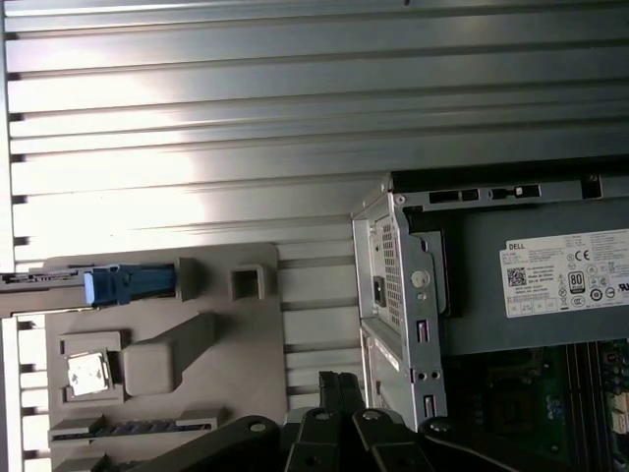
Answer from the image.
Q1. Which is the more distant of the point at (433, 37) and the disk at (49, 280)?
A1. The point at (433, 37)

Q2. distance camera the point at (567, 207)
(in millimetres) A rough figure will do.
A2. 218 mm

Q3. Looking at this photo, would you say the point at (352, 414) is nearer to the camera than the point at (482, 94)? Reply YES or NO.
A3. YES

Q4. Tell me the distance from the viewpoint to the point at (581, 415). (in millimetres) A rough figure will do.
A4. 351 mm

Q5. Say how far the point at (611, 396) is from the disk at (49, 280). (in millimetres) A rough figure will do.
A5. 456 mm

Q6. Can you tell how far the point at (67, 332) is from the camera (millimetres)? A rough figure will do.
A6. 355 mm

